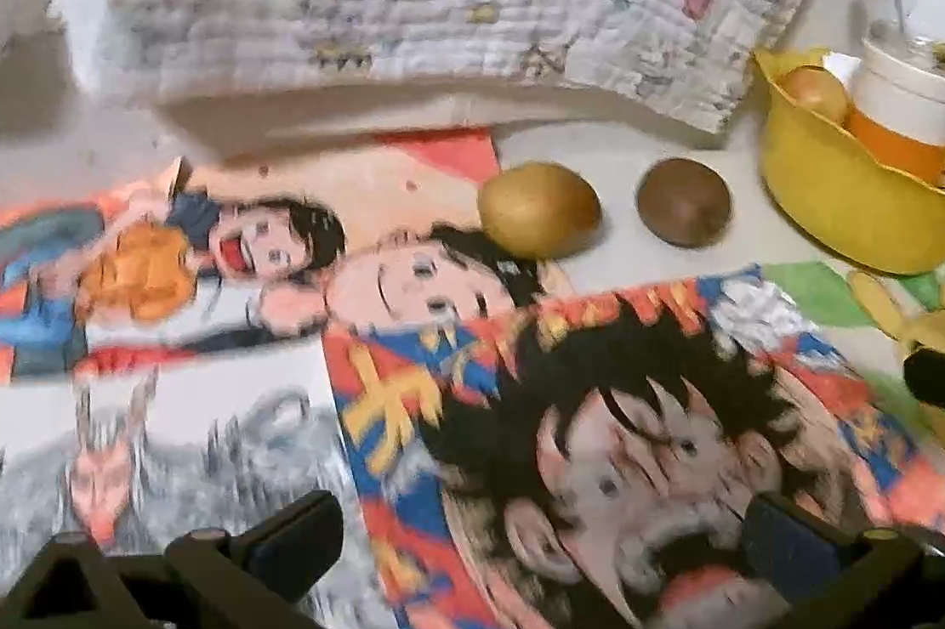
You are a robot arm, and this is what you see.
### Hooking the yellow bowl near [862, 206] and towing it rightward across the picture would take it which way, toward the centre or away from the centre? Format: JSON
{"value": "away from the centre"}

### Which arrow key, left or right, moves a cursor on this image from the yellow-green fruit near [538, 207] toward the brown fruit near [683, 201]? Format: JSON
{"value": "right"}

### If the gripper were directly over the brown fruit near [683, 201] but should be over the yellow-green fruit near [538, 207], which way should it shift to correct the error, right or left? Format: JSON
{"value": "left"}

